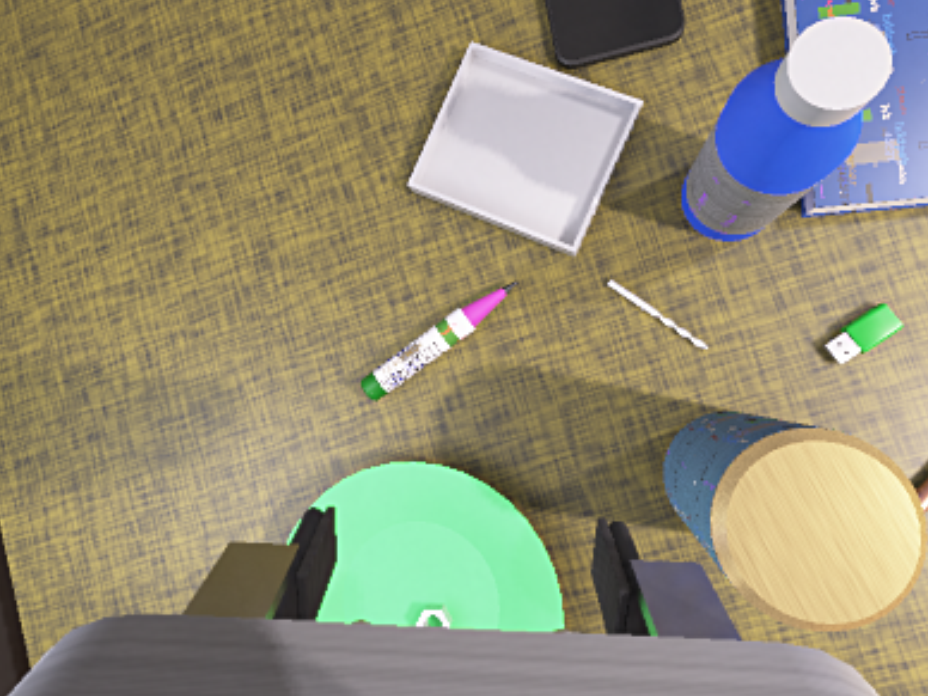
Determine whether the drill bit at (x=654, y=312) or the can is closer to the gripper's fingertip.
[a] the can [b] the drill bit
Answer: a
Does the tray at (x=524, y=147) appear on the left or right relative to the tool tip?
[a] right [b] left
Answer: a
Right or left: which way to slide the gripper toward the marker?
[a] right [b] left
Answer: b
